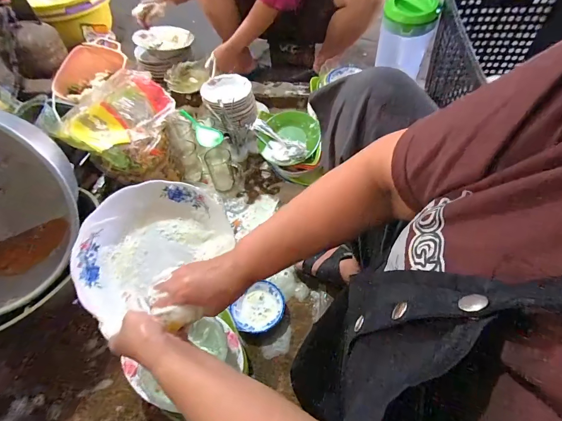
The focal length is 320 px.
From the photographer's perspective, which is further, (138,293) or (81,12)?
(81,12)

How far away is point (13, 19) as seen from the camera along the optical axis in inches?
48.15

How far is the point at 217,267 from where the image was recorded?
392mm

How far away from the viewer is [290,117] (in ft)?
2.874

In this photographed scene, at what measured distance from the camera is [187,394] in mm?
318

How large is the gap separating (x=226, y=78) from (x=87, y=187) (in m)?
0.550

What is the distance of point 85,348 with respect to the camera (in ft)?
2.312

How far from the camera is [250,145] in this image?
3.466 feet

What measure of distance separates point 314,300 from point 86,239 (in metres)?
0.498

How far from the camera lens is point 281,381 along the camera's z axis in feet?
2.069

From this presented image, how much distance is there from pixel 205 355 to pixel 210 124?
0.782m

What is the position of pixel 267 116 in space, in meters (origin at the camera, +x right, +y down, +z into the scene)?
(-0.040, -0.274, 0.921)

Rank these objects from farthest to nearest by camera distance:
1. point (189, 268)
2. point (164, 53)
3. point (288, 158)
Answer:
point (164, 53)
point (288, 158)
point (189, 268)

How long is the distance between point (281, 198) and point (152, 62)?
76.3cm

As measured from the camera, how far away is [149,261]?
1.504ft

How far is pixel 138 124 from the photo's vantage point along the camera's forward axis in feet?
2.880

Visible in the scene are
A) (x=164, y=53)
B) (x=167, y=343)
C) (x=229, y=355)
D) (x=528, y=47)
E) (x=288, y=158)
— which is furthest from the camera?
(x=164, y=53)

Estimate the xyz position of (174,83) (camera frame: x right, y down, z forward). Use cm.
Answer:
(-38.7, -46.4, 115.9)

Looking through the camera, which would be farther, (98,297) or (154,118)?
(154,118)

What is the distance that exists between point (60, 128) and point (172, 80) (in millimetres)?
468

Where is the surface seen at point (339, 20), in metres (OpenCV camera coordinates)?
(0.191, -0.620, 1.035)

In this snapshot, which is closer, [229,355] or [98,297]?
[98,297]

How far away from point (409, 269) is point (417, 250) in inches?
0.61
